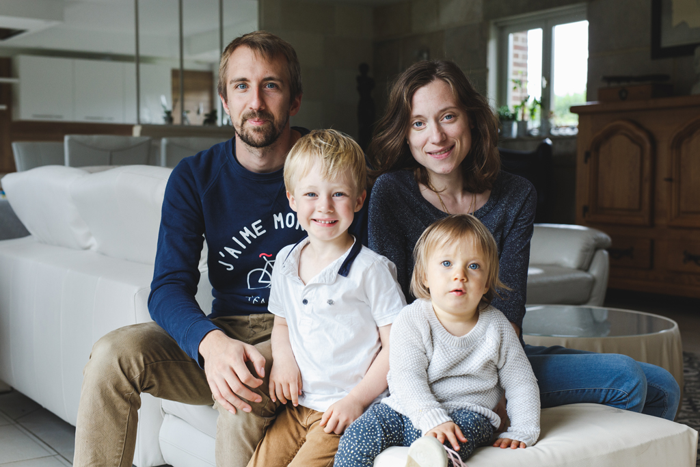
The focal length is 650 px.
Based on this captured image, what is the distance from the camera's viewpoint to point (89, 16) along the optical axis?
6824 mm

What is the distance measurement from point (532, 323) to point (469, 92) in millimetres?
1091

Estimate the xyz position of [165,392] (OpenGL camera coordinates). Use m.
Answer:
(-0.38, -0.33, -1.34)

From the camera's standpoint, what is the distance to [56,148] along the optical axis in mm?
4777

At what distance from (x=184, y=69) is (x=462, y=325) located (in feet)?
21.8

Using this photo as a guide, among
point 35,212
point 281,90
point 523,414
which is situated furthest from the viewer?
point 35,212

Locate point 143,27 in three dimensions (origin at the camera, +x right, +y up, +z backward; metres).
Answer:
(-2.21, 2.21, -6.93)

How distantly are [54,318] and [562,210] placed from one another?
4626 millimetres

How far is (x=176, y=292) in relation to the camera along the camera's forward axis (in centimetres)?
137

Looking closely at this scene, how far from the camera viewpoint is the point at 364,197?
4.29ft

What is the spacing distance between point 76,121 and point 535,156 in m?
4.93

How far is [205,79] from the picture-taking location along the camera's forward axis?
7.29m

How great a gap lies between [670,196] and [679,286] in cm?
54

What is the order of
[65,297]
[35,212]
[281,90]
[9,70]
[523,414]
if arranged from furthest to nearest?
[9,70] → [35,212] → [65,297] → [281,90] → [523,414]

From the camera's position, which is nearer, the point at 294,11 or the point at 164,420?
the point at 164,420

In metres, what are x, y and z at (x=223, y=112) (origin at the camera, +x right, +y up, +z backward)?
(-1.40, 1.33, -7.14)

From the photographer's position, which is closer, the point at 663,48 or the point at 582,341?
the point at 582,341

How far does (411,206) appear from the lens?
1.42m

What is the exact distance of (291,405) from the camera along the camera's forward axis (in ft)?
4.12

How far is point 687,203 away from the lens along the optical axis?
3830 mm

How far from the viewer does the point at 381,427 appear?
1.06m

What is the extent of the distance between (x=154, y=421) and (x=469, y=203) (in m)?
0.96

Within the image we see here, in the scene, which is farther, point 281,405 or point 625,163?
point 625,163
